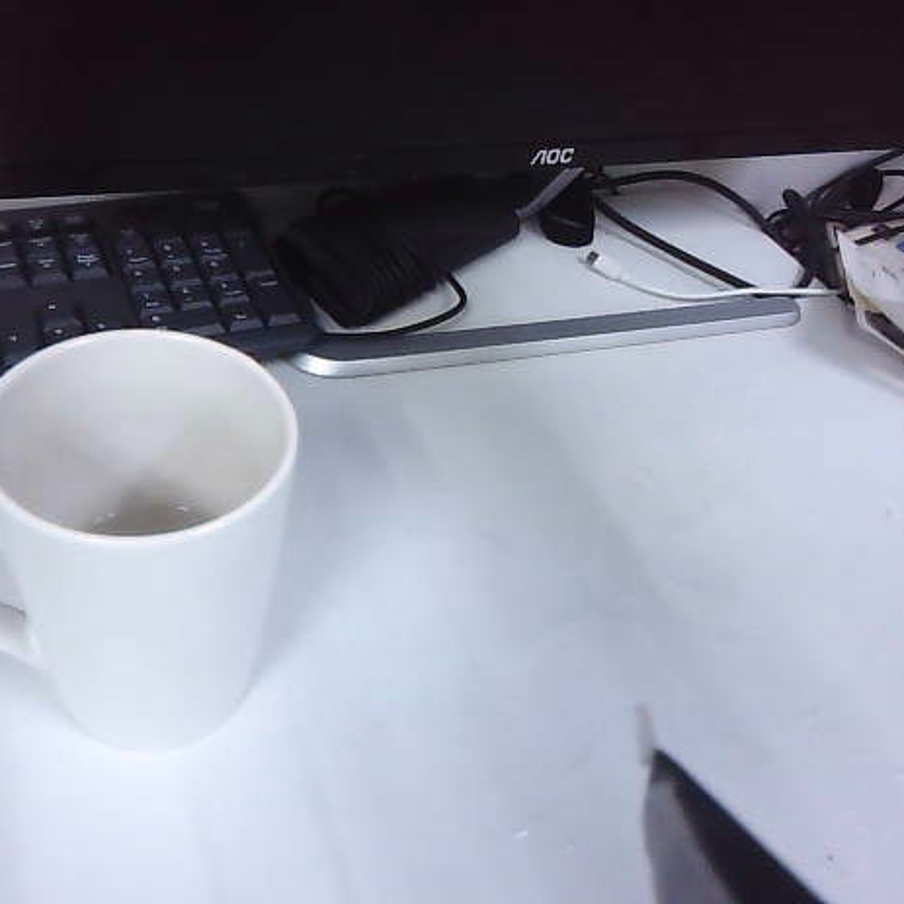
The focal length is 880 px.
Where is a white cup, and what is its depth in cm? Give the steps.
Position in the image: (157, 436)
Edge pixels: (22, 659), (217, 343)
Apparent span = sqrt((217 - 22)^2 + (659 - 343)^2) = 371 px
Real span: about 12.2 cm
Depth = focal length * real span / apparent span = 880 * 12.2 / 371 = 28.9 cm
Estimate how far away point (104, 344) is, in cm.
26.4
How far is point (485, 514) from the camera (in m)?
0.399
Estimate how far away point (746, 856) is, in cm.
7.8
